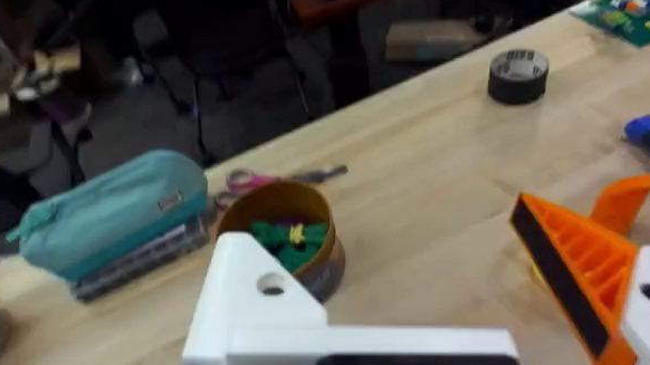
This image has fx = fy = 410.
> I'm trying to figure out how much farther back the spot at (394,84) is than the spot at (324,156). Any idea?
1.59 metres
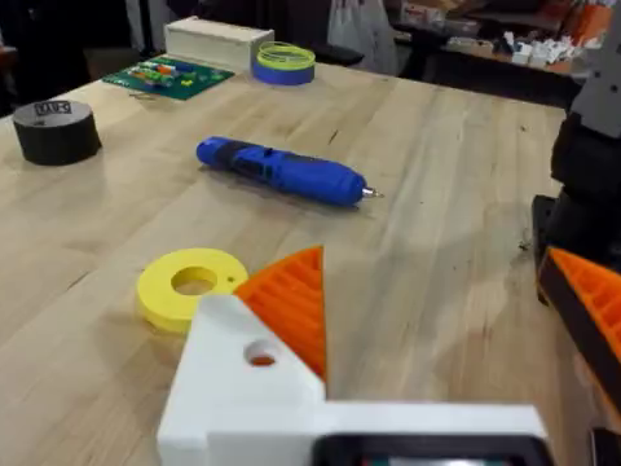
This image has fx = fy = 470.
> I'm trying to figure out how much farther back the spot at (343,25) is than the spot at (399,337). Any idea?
1.08 metres
